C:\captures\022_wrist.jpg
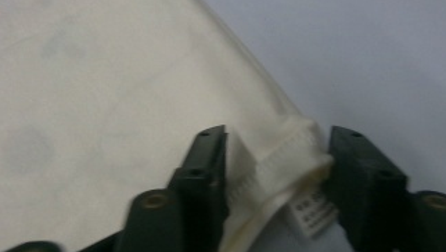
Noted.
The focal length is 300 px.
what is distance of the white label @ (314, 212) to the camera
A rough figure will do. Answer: 82 mm
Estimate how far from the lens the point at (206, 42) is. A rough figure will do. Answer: 137 mm
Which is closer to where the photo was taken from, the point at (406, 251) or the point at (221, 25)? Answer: The point at (406, 251)
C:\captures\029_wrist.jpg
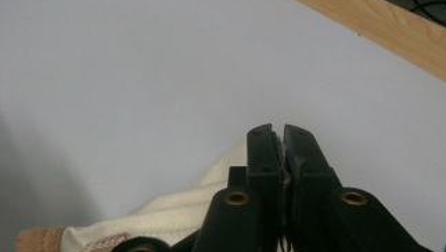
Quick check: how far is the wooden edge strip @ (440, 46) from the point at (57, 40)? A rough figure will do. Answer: 389 mm
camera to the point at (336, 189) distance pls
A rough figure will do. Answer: 74 mm
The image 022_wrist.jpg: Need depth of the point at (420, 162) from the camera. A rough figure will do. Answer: 100 mm
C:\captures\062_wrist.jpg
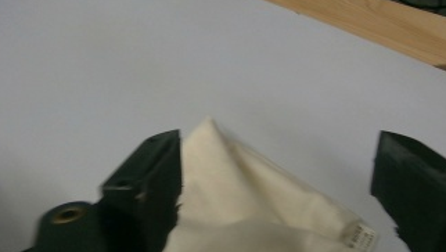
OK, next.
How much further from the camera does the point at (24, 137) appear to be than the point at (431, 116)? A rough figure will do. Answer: 64 mm
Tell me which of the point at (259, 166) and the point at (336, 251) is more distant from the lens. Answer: The point at (259, 166)
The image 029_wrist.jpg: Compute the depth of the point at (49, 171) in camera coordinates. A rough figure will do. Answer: 223 mm
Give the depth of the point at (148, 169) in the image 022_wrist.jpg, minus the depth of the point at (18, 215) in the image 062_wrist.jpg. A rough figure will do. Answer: -97 mm
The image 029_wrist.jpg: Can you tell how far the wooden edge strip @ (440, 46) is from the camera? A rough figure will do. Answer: 287 mm
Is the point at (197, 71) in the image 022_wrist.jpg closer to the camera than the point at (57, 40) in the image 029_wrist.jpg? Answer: Yes
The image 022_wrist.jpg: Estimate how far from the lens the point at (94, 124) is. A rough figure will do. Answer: 128 mm
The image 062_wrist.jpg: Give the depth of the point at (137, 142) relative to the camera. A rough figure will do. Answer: 232 mm
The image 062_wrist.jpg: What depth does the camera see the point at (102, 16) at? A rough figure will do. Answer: 367 mm
